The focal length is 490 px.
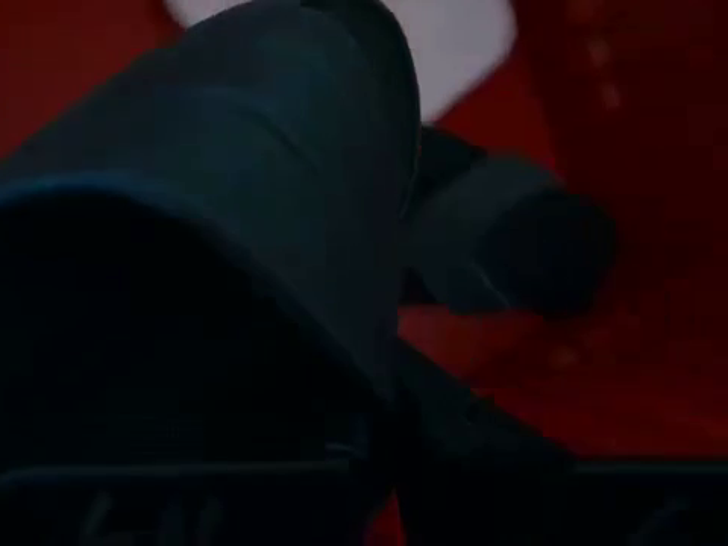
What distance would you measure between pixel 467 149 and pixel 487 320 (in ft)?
0.46

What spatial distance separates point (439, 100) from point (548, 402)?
0.677 feet

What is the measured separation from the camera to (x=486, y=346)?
1.220ft

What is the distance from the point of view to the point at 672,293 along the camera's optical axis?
0.33 meters

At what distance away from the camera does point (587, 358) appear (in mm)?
308

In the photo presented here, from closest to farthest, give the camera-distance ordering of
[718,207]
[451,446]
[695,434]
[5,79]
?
[451,446] → [695,434] → [5,79] → [718,207]

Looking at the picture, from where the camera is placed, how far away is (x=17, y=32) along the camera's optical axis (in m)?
0.26

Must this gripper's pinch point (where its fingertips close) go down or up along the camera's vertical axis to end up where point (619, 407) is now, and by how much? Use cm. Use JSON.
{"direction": "down", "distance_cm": 4.7}

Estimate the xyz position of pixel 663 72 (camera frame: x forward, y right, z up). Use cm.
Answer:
(33.2, 19.4, 13.0)

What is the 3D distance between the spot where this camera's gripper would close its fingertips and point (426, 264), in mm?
174

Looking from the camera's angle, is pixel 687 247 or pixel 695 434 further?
pixel 687 247

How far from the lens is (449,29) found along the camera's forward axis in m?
0.34

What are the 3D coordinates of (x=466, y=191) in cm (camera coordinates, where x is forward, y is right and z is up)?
(27.4, 5.5, 4.4)

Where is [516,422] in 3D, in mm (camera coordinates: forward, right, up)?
(68, 21, -20)

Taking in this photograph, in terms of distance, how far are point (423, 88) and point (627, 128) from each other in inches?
6.05

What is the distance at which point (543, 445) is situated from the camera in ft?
0.21

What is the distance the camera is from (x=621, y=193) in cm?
38.9

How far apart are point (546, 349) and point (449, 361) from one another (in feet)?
0.22

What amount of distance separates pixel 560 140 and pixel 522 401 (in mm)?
229

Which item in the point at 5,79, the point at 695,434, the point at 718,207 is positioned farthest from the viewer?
the point at 718,207

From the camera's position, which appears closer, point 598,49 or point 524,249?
point 524,249

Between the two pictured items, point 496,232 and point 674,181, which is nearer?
point 496,232

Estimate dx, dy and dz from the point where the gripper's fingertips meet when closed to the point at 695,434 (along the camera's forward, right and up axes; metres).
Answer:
(0.109, 0.140, -0.049)

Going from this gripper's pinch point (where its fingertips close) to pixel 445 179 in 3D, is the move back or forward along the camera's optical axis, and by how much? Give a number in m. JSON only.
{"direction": "forward", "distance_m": 0.166}

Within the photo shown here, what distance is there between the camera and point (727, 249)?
1.109 ft

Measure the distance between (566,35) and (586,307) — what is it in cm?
20.1

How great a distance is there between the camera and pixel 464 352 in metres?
0.37
